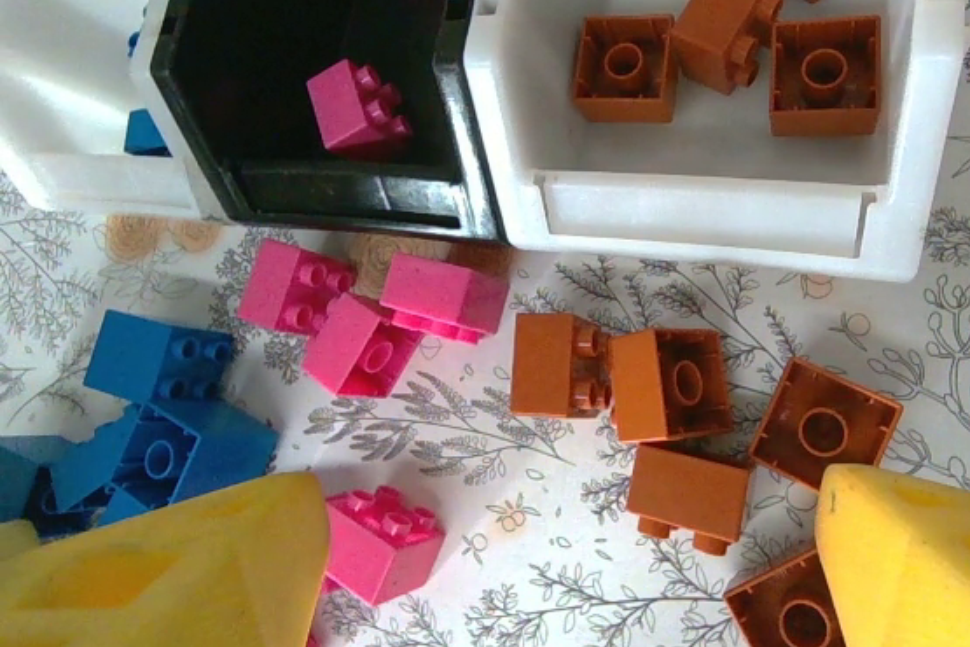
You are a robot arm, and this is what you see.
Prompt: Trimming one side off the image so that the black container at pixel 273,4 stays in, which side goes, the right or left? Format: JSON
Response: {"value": "right"}

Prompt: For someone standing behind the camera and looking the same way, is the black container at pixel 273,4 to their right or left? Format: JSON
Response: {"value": "left"}

